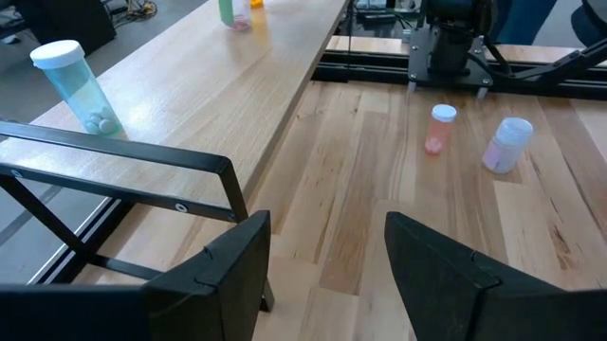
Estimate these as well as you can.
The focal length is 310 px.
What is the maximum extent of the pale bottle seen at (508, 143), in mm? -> About 67mm, I think.
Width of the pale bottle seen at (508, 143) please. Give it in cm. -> I'd say 3.5cm.
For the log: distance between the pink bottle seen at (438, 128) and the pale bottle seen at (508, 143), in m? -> Looks like 0.075m.
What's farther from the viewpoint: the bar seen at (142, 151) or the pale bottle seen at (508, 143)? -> The pale bottle, it's more distant.
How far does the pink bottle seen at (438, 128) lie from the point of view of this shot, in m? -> The camera is 0.368m from the pink bottle seen at (438, 128).
